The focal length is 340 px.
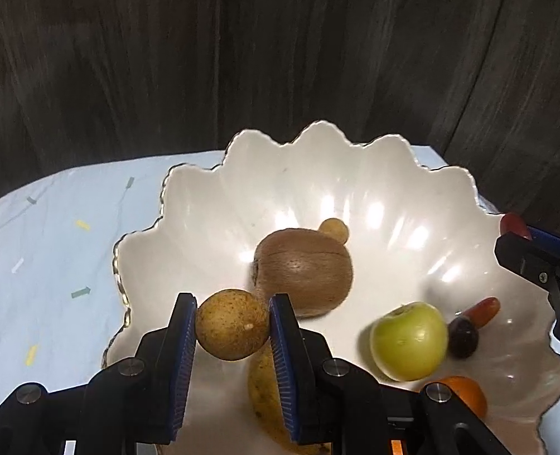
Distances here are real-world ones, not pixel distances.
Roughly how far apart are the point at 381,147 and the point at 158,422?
9.73 inches

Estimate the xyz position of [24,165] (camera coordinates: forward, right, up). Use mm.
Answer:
(317, -298, 72)

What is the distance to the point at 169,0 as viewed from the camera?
0.365 metres

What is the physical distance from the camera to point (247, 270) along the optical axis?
0.751 feet

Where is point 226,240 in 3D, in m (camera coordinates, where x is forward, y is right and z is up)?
(0.225, -0.035, -0.009)

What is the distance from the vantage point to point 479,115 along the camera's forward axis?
0.344 meters

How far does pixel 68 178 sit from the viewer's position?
271 millimetres

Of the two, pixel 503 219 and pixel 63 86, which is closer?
pixel 503 219

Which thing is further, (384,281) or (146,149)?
(146,149)

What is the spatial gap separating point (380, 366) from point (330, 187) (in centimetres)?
13.8

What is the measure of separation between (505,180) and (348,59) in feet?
0.836

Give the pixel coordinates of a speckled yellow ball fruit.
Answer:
[231, 324]

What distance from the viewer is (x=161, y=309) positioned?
0.559ft

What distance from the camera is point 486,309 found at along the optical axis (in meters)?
0.212

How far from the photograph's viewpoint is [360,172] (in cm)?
26.4

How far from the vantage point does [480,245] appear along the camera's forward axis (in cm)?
23.7

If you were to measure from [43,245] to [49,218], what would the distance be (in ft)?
0.093

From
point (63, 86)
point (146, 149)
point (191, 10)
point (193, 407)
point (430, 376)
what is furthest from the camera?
point (146, 149)
